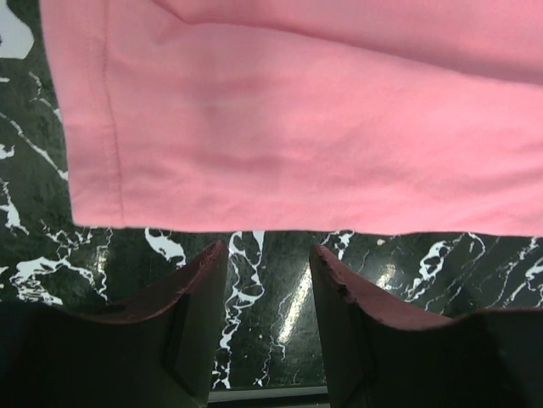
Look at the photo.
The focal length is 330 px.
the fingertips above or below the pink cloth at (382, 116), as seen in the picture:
below
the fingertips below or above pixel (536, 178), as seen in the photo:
below
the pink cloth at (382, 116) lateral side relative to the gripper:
right
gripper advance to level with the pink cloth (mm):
77
